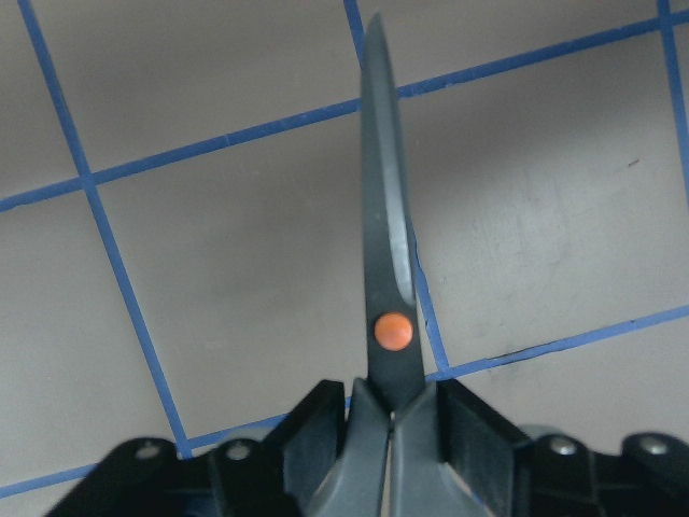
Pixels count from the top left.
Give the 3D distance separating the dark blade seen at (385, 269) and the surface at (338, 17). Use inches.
12.7 in
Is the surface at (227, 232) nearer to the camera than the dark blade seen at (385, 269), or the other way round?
the dark blade seen at (385, 269)
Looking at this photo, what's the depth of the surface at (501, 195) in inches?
16.1 in
